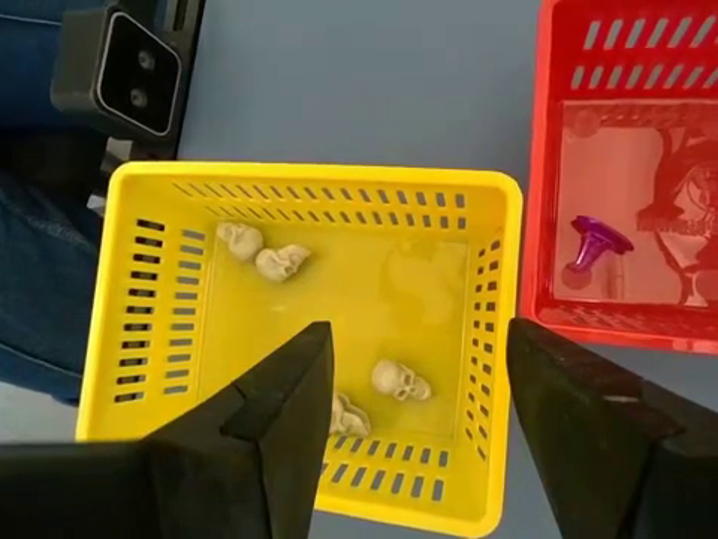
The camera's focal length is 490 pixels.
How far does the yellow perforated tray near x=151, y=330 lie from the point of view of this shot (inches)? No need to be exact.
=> about 8in
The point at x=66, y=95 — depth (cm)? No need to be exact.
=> about 20cm
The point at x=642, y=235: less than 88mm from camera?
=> no
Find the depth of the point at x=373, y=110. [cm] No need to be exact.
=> about 23cm
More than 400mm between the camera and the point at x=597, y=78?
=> no
